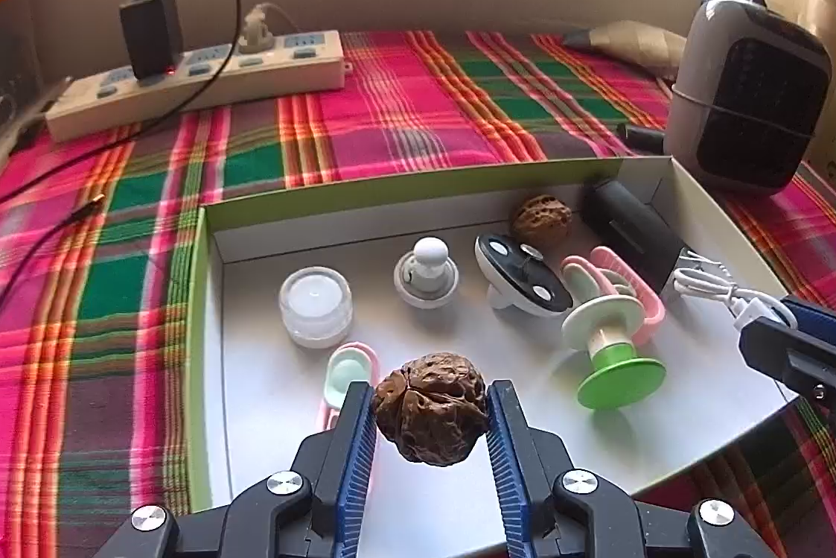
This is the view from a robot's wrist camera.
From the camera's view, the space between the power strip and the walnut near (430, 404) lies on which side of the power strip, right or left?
Right

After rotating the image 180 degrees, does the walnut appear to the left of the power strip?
Yes

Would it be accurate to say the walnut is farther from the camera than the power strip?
No

